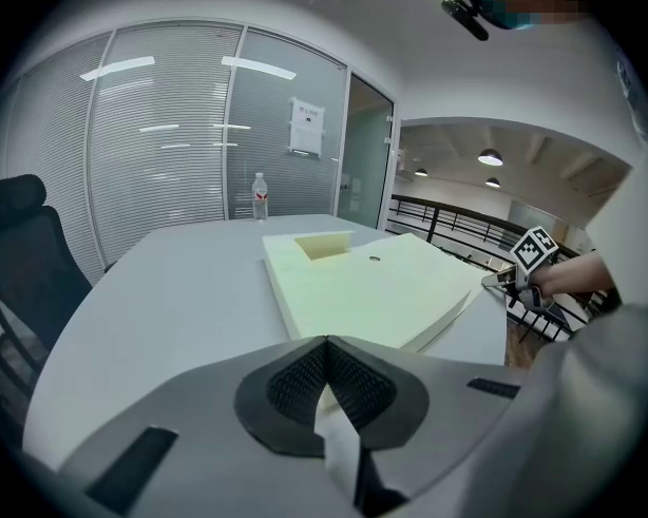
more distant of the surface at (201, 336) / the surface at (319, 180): the surface at (319, 180)
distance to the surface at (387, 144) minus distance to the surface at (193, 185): 0.98 metres
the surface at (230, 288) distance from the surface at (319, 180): 1.48 metres
